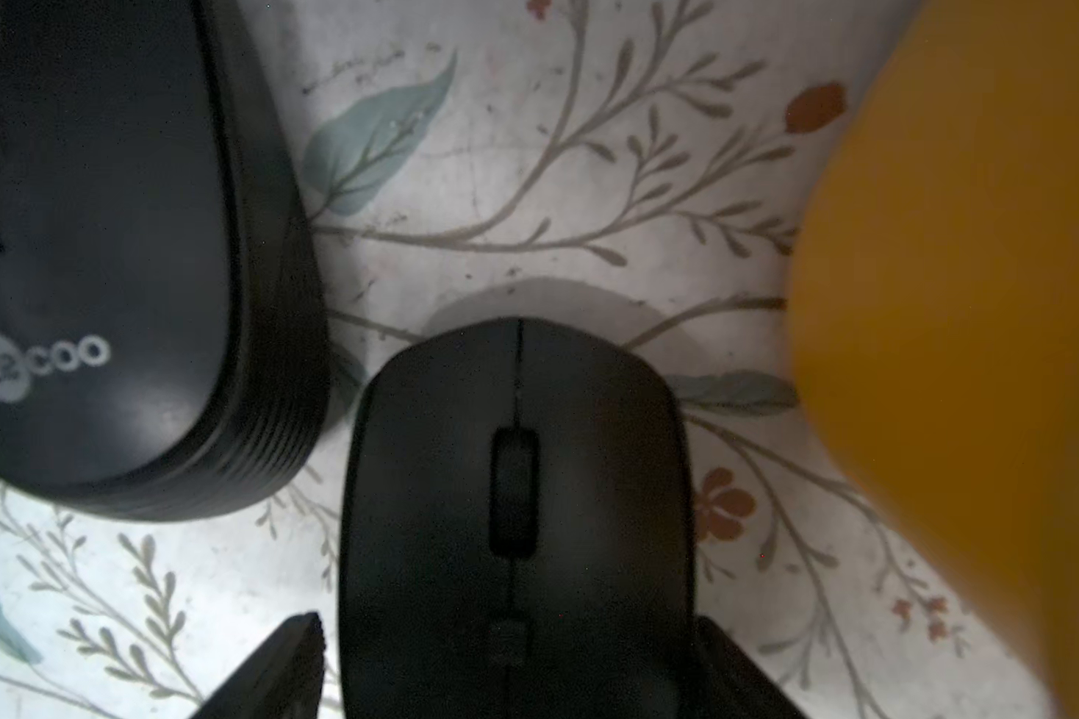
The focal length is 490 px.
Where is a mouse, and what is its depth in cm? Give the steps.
Pixel: (517, 554)
Edges: (339, 563), (692, 563)
Size in the image = 692 - 339 = 353 px
Real size ≈ 5.8 cm
Distance from the camera = focal length * real size / size in the image = 490 * 5.8 / 353 = 8.1 cm
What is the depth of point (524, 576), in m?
0.077
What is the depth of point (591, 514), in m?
0.078
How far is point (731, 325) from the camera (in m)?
0.089
